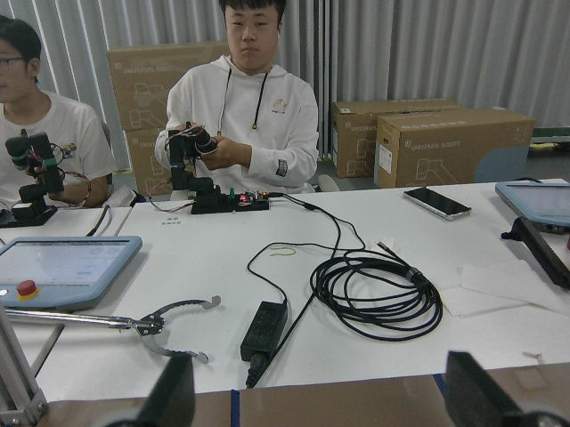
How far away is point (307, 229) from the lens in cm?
99.5

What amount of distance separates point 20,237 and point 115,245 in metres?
0.28

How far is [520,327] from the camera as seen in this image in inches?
25.60

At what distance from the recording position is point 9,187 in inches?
51.29

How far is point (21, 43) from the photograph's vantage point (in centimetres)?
108.1

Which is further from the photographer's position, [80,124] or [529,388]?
[80,124]

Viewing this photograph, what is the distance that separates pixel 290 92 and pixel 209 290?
738 millimetres

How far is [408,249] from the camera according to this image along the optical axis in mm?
911

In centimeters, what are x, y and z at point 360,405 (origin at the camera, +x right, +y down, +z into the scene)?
(9.4, 24.5, 52.8)

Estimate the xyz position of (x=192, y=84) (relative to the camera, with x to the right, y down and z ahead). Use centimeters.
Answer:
(-29.0, -39.7, 127.6)

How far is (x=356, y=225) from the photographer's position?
3.401 ft

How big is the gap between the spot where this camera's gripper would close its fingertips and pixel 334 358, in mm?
506

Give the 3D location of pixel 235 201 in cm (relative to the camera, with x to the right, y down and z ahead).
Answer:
(-14.2, -3.4, 114.9)

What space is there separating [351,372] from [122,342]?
1.183ft

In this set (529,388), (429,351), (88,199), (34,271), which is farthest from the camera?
(88,199)

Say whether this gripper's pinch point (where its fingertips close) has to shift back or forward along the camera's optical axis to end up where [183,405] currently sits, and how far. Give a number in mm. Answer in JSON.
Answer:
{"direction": "back", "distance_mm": 29}

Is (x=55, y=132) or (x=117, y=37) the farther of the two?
(x=117, y=37)

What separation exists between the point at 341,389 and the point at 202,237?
565 millimetres

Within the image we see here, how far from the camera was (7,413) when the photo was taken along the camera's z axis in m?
0.45

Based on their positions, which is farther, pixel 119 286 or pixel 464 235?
pixel 464 235

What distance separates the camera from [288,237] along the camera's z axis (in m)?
0.97

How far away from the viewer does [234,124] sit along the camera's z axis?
128.5 cm

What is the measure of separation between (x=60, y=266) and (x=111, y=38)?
100.21 inches

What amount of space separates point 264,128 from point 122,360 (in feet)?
2.78

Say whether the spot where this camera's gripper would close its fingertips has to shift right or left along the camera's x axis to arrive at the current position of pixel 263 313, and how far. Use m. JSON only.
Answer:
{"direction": "left", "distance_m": 0.050}

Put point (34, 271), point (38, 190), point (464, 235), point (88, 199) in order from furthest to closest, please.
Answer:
point (88, 199) > point (38, 190) > point (464, 235) > point (34, 271)

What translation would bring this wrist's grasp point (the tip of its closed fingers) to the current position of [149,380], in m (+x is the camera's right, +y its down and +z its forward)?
(-0.204, 0.176, 0.418)
